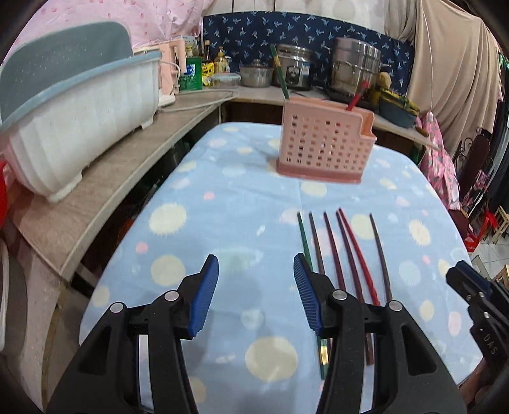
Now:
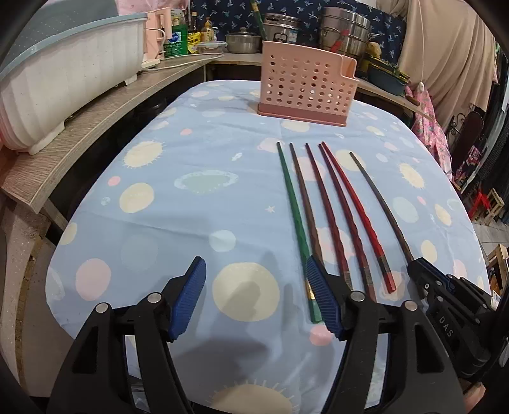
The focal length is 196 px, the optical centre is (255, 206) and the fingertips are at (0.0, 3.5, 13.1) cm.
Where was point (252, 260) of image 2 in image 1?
[276, 333]
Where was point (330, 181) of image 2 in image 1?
[345, 253]
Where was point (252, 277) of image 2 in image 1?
[275, 347]
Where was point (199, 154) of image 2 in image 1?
[224, 226]
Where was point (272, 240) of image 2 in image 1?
[293, 316]
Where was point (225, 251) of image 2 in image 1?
[254, 328]
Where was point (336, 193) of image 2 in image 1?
[349, 267]
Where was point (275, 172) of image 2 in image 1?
[296, 248]
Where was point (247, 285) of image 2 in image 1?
[271, 352]
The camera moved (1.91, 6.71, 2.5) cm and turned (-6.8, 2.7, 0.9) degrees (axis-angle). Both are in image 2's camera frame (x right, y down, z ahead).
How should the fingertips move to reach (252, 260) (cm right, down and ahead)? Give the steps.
Match in image 1: (276, 333)
Lens distortion: too large to triangulate
Depth by eye ≈ 16.6 cm
Right of the camera = (x − centre x) × depth / focal length = (252 − 255) × 16.6 / 196 = -0.3 cm
Down from the camera = (y − centre y) × depth / focal length = (260 − 206) × 16.6 / 196 = 4.6 cm
Offset = (right, down, depth) − fingertips = (-0.3, 4.6, 16.6) − (0.0, 3.5, 13.1) = (-0.3, 1.1, 3.5) cm
Between the fingers? no
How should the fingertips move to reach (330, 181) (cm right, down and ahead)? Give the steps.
Match in image 1: (345, 253)
Lens distortion: too large to triangulate
Depth by eye ≈ 23.6 cm
Right of the camera ≈ 9.6 cm
Down from the camera ≈ -3.3 cm
Offset = (right, down, depth) − fingertips = (9.6, -3.3, 23.6) − (0.0, 3.5, 13.1) = (9.6, -6.8, 10.5) cm
Between the fingers? no
